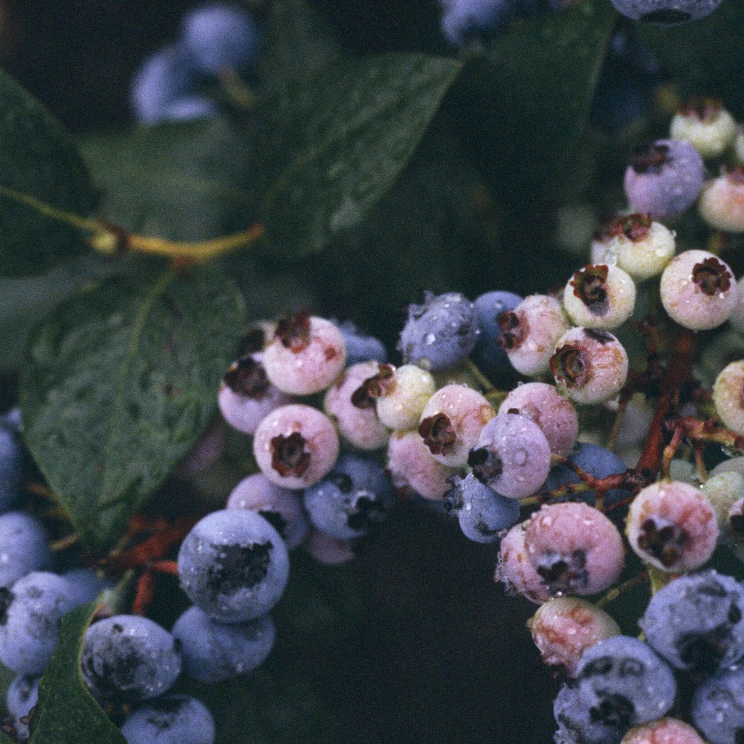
Any idea how wide the green leaf seen at (125, 389) is? No need to be exact. -> ~3 centimeters.
teleop here, will the blueberry seen at (234, 565) fit between the pads at 3 centimeters open? -> Yes.
Let me know the depth of the blueberry seen at (234, 565). No need to be exact. -> ~17 centimeters.
Which sits in front relative to the camera, the green leaf seen at (125, 389) or the unripe pink blueberry seen at (575, 548)? -> The unripe pink blueberry.
